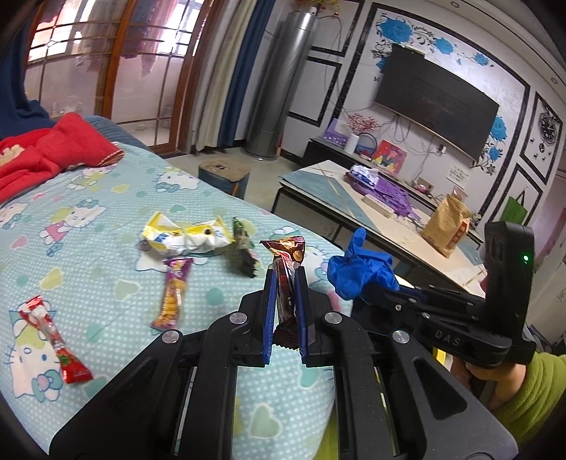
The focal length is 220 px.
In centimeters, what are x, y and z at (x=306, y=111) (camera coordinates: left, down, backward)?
(-27.0, -129.5, -223.3)

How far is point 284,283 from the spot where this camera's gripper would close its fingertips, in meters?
0.011

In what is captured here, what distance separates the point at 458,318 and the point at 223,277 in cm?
23.8

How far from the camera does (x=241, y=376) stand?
0.149m

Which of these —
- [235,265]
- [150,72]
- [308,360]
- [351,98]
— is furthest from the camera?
[351,98]

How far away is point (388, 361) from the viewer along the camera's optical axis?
6.0 centimetres

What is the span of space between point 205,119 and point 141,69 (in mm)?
799

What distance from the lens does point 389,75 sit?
1.598 meters

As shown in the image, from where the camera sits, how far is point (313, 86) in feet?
6.780

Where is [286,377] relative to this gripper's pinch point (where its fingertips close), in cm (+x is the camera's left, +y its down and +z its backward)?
(-0.3, 9.9, -2.8)

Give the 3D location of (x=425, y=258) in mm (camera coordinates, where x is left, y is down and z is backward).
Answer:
(-572, 131, -736)

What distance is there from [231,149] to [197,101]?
29.63 inches

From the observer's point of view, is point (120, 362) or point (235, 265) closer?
point (120, 362)

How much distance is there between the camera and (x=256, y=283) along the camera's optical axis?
249 millimetres

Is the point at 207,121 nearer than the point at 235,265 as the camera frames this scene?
No

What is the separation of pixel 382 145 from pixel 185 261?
2250mm

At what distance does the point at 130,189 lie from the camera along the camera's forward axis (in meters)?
0.314

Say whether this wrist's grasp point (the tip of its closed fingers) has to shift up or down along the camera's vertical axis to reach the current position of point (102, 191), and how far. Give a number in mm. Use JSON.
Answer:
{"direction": "up", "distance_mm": 95}

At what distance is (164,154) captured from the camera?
1.786 meters

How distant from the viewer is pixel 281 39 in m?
1.678

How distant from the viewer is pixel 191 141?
1879 mm

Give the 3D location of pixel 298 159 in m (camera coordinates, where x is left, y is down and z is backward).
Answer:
(-0.191, -0.794, -2.533)

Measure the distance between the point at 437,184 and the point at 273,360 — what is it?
92.59 inches

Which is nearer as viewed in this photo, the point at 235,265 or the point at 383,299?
the point at 383,299

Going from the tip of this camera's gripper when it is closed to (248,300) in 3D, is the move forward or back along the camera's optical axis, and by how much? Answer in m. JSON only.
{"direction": "back", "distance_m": 0.038}

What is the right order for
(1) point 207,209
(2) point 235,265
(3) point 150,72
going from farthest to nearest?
(3) point 150,72 > (1) point 207,209 > (2) point 235,265

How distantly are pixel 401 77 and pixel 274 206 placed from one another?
191.3cm
